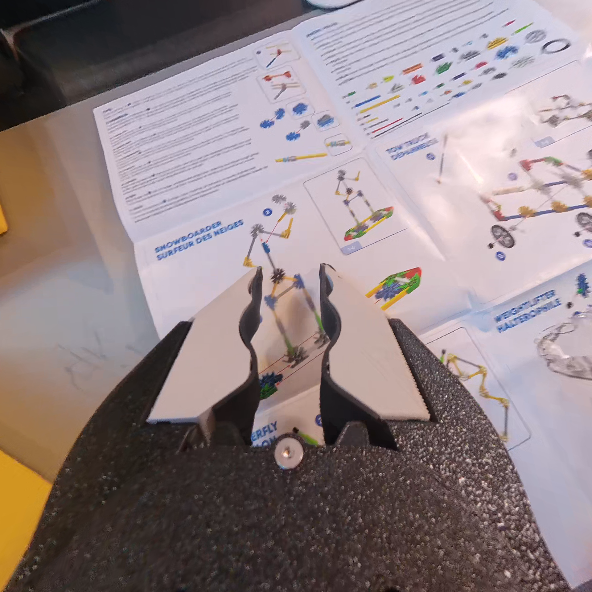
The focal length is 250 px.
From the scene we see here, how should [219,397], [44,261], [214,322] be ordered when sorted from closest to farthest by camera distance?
[219,397]
[214,322]
[44,261]

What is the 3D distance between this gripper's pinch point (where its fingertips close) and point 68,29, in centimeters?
34.2

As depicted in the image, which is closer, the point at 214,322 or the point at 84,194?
the point at 214,322

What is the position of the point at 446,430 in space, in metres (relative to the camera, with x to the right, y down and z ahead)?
(0.037, 0.033, 0.060)

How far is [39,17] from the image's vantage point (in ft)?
0.810

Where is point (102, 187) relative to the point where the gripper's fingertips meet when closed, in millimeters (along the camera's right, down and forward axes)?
(-156, -73, 48)

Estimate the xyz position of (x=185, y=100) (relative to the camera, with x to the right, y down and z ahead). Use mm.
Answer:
(-95, -168, 213)

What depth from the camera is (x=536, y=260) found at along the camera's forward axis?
164mm

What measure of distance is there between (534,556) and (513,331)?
15.3cm

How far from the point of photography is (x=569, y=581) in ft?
0.426

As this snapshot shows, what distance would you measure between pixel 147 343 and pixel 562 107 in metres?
0.354

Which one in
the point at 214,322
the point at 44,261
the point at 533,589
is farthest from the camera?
the point at 44,261

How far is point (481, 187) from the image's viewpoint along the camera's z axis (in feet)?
0.589

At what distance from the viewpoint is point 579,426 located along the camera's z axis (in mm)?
145

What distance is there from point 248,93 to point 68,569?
274mm

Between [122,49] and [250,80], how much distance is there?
5.21 inches

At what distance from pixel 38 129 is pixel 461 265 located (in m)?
0.361

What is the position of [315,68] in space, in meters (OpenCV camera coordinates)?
(0.017, -0.196, 0.214)

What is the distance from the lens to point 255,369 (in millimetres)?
77

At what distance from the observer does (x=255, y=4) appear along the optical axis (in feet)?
0.772

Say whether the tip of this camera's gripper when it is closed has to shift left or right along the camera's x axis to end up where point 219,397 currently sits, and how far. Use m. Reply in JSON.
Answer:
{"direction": "left", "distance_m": 0.021}

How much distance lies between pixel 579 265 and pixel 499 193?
0.223 ft

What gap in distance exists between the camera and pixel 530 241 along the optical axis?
0.551 feet

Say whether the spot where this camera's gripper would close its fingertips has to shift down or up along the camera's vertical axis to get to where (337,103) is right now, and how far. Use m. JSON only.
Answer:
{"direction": "up", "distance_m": 0.144}

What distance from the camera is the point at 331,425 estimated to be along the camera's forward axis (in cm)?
14.7

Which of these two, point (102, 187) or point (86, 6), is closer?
point (102, 187)

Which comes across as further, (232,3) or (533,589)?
(232,3)
